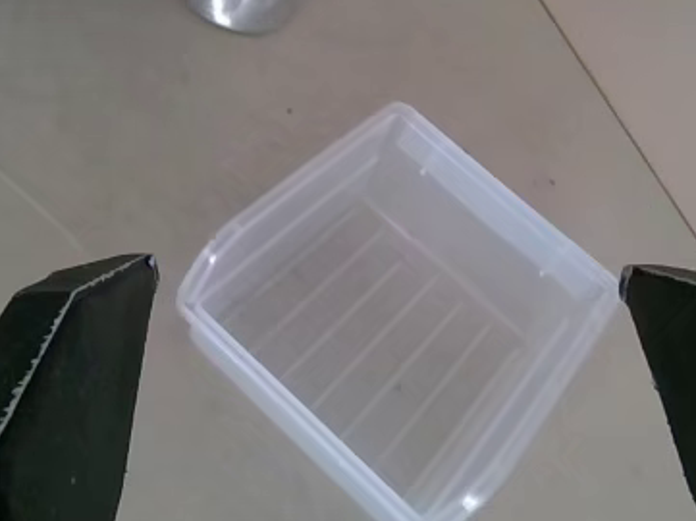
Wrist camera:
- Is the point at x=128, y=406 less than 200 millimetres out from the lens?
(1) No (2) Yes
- (2)
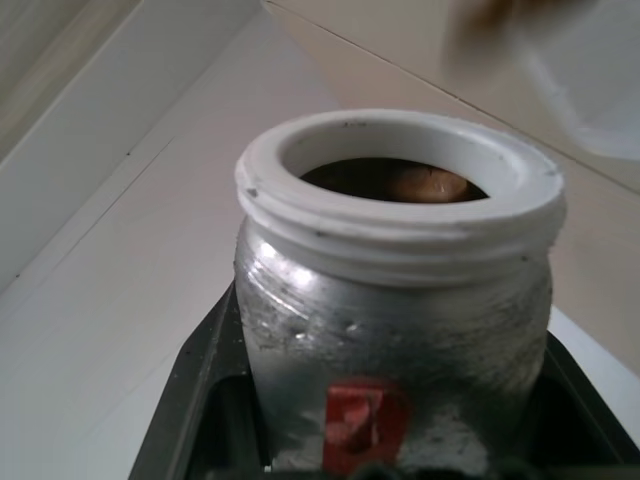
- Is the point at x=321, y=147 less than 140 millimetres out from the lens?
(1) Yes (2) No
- (1)
